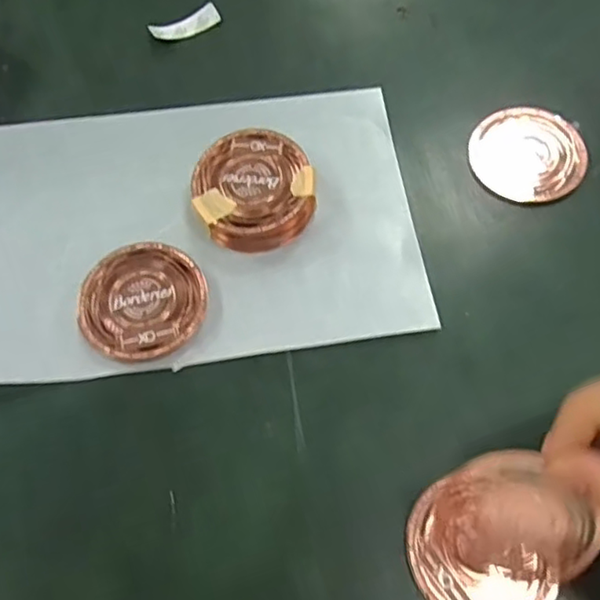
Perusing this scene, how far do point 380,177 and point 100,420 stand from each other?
189mm

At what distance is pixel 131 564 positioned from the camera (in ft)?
0.850

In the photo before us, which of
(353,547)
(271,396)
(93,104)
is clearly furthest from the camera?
(93,104)

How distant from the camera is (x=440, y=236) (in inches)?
12.74

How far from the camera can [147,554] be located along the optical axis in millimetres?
261

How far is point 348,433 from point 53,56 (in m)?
0.286

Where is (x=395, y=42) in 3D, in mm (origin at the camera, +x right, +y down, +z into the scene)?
(57, -154, 374)

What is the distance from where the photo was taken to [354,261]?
0.317 meters

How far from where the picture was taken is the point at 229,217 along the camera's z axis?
1.004 feet

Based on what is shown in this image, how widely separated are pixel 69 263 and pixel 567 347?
249 millimetres

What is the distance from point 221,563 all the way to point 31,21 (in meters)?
0.349

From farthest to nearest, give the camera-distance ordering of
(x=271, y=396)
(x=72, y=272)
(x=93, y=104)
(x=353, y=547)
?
(x=93, y=104)
(x=72, y=272)
(x=271, y=396)
(x=353, y=547)

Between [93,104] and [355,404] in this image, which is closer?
[355,404]

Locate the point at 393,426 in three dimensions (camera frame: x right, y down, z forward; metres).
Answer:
(0.042, 0.057, 0.282)

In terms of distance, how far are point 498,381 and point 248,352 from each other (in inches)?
4.63

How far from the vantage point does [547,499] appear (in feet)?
0.772

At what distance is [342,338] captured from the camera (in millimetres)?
300

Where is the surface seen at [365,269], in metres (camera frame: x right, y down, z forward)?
(0.033, -0.015, 0.315)

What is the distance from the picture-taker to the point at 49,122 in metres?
0.352

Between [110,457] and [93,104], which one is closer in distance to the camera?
[110,457]

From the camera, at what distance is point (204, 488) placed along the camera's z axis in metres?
0.272

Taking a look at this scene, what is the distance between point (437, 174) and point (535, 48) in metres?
0.107
